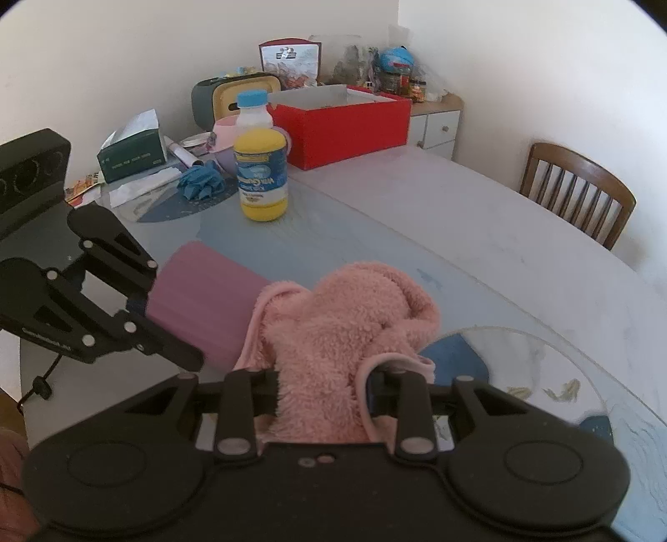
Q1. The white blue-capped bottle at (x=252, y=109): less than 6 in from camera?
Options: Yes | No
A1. No

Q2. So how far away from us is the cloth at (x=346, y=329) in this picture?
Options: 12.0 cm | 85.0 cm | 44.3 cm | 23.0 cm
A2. 12.0 cm

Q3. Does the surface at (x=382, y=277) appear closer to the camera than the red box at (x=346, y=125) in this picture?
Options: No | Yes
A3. Yes

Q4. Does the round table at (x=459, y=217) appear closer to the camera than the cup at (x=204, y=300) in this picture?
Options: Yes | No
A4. No

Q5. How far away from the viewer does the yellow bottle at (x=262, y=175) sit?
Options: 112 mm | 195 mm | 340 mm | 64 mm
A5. 340 mm

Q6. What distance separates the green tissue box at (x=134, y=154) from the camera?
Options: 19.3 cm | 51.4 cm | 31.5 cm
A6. 51.4 cm

